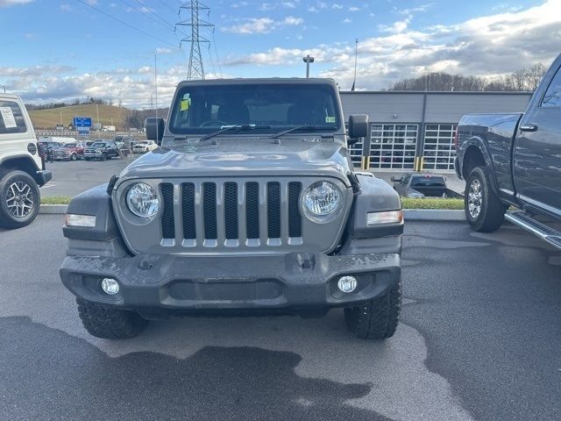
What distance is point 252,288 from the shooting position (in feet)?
8.89

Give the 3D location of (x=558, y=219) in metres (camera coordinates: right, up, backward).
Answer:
(2.57, -0.08, -4.15)

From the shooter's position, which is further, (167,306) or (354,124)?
(354,124)

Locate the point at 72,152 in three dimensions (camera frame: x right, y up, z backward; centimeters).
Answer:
(-1971, 552, -4266)

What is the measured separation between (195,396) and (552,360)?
8.03 feet

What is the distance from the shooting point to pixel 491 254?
552cm

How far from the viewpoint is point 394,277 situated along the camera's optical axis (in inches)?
111

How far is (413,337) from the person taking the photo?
11.5 ft

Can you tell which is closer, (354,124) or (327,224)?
(327,224)

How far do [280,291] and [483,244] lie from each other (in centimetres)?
420

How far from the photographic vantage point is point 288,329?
3.65 meters

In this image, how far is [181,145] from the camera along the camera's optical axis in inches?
155

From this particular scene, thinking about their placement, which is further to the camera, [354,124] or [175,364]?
[354,124]

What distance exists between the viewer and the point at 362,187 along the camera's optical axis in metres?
3.12

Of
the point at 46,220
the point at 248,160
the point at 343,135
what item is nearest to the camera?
the point at 248,160

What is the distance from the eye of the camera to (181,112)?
14.6 feet

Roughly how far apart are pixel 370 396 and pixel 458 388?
1.84 feet

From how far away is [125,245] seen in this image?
3004 millimetres

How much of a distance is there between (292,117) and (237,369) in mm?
2404

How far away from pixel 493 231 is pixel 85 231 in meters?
5.61

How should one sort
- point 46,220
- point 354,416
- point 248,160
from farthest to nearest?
point 46,220, point 248,160, point 354,416

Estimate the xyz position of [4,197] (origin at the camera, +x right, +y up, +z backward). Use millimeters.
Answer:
(-4157, 192, -6793)

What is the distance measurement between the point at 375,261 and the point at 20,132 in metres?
6.67
